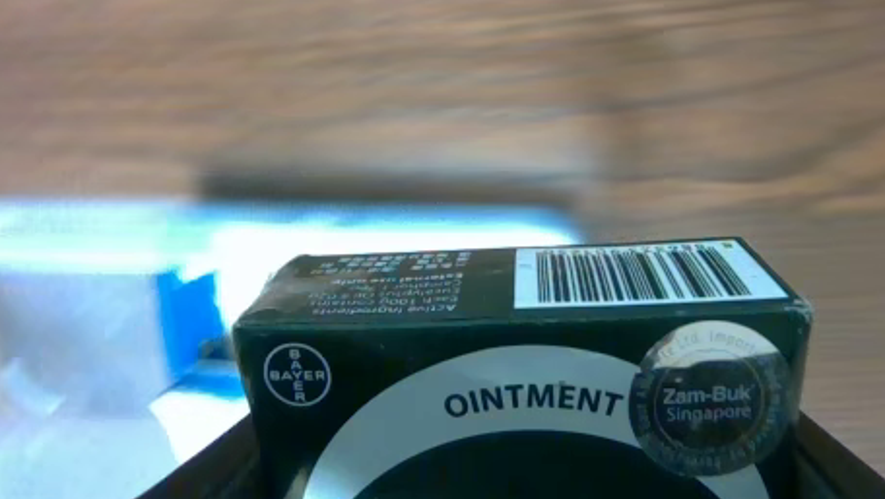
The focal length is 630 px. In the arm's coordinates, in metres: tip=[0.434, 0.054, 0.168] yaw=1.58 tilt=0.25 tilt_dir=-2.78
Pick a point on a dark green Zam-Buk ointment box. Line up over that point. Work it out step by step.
Dark green Zam-Buk ointment box: pixel (524, 402)
Spot straight below the gripper: (532, 438)
Gap right in the image: about 0.001 m
Gap up in the image: about 0.020 m
Image right, in the arm's axes = (cos(yaw), sin(yaw)) = (cos(1.58), sin(1.58)) = (-0.009, 1.000)
Image up, in the arm's axes = (-sin(yaw), cos(yaw)) = (-1.000, -0.009)
Move = gap right * image right + gap up * image up = 0.001 * (-0.009, 1.000) + 0.020 * (-1.000, -0.009) = (-0.020, 0.001) m
Target = tip + move = (0.434, 0.054) + (-0.020, 0.001) = (0.414, 0.055) m
Distance to move = sqrt((-0.020)^2 + 0.001^2) = 0.02002 m
Lined up to begin with (within 0.02 m)? 0.02002 >= 0.02, so no
